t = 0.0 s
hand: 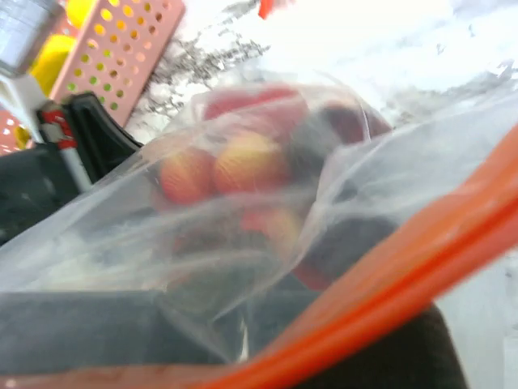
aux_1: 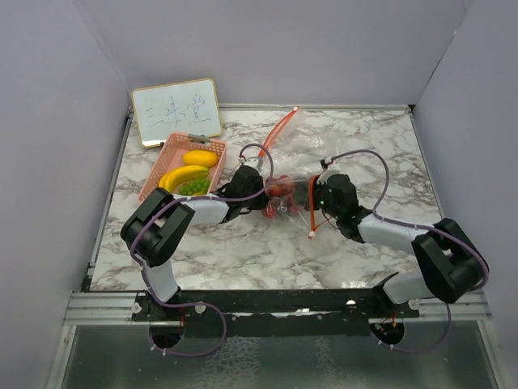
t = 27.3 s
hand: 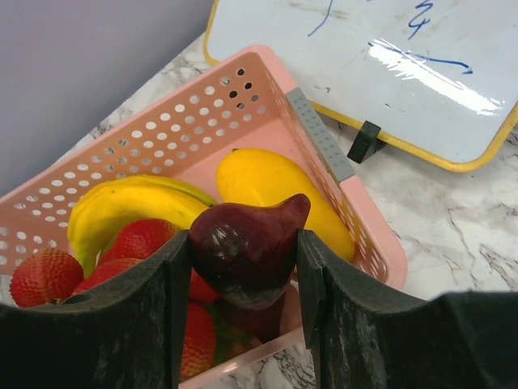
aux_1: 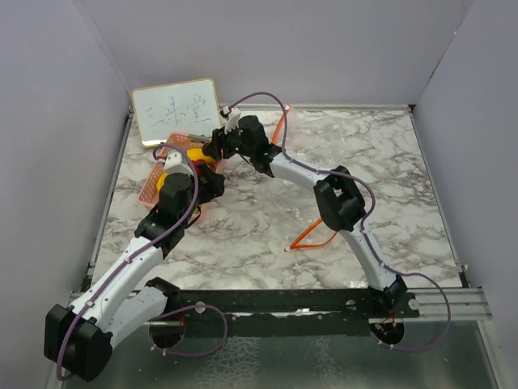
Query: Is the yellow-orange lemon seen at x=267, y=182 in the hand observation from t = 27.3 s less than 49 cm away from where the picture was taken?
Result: Yes
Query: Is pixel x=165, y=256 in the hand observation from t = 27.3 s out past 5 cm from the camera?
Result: Yes
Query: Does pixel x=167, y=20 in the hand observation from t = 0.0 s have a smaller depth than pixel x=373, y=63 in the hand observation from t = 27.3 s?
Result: No
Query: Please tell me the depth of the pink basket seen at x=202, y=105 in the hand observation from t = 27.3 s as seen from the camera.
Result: 27.5 cm
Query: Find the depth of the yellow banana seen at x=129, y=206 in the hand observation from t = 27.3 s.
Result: 24.3 cm
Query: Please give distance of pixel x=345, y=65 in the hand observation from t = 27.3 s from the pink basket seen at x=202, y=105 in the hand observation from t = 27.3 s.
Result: 12.3 cm
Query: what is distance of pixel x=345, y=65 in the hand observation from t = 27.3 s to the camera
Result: 25.5 cm
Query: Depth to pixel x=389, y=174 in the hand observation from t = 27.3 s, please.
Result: 25.7 cm
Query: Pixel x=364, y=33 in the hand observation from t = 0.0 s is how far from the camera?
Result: 23.1 cm
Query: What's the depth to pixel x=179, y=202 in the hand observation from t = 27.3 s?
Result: 22.7 cm
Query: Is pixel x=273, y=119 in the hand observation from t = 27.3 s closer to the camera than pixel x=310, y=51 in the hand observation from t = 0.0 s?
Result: No
